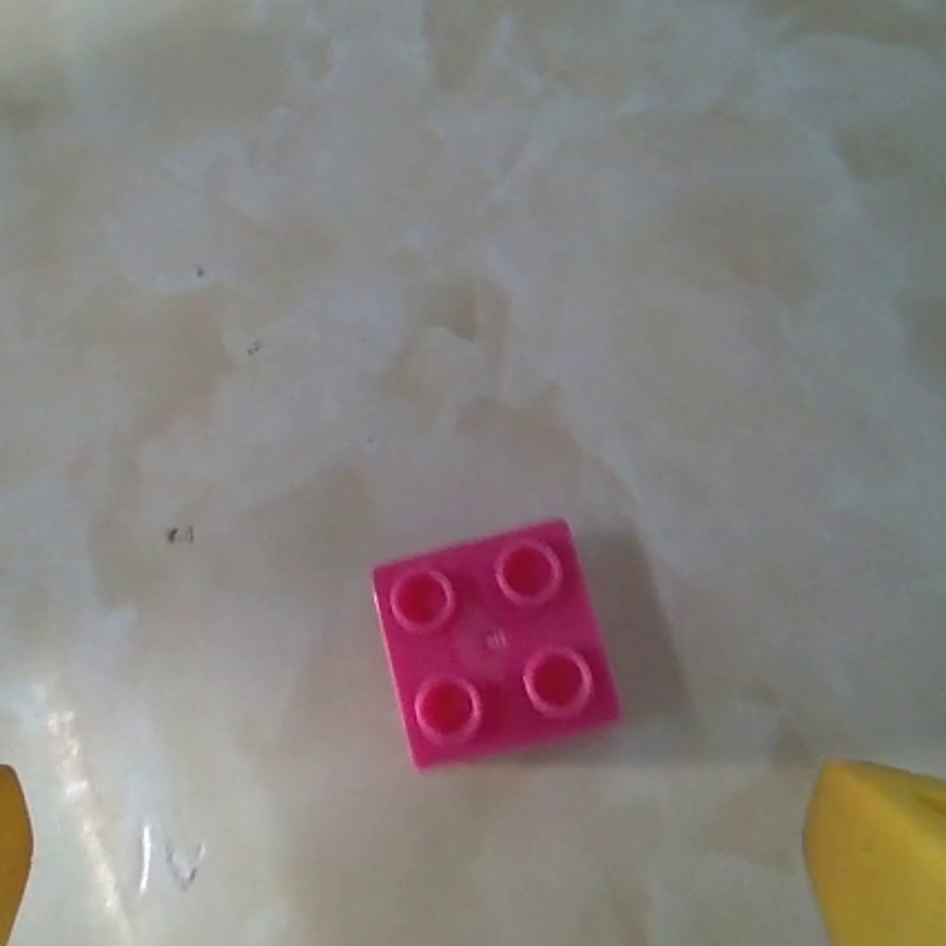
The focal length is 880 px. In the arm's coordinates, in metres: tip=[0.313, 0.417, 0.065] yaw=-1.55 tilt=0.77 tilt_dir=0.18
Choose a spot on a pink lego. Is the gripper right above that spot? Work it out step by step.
Pink lego: at (495, 650)
Spot straight below the gripper: (466, 791)
Offset right in the image ~ 0.006 m
Offset up in the image ~ 0.020 m
Image right, in the arm's axes = (cos(yaw), sin(yaw)) = (cos(-1.55), sin(-1.55)) = (0.021, -1.000)
Image up, in the arm's axes = (-sin(yaw), cos(yaw)) = (1.000, 0.021)
Move = offset right * image right + offset up * image up = 0.006 * (0.021, -1.000) + 0.020 * (1.000, 0.021) = (0.020, -0.006) m
Goal = tip + move = (0.313, 0.417) + (0.020, -0.006) = (0.333, 0.411) m
Distance to move = sqrt(0.020**2 + (-0.006)**2) = 0.021 m
Lined up (within 0.02 m)? 0.021 >= 0.02, so no
